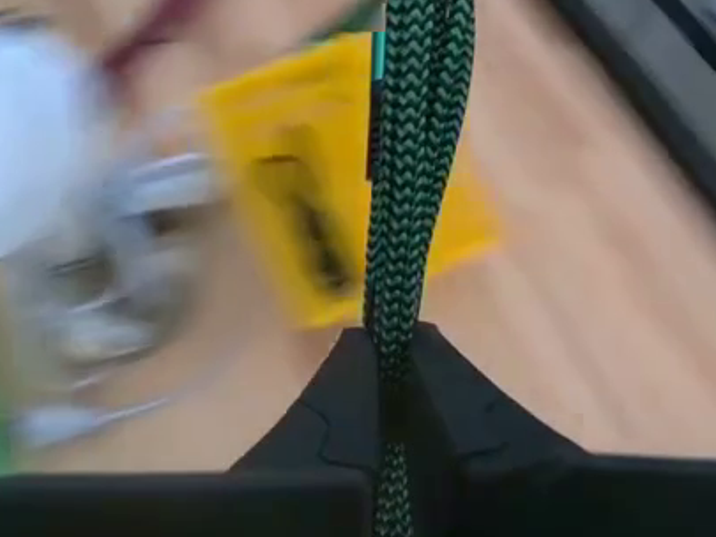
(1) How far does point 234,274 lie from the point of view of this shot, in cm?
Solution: It's roughly 34 centimeters from the lens.
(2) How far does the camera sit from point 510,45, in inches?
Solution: It's about 16 inches away.
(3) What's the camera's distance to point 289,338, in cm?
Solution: Approximately 33 centimeters.
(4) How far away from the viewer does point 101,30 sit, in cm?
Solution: Maybe 39 centimeters.
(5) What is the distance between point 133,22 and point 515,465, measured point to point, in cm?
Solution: About 43 centimeters apart.
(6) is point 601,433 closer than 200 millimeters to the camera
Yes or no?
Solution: No.
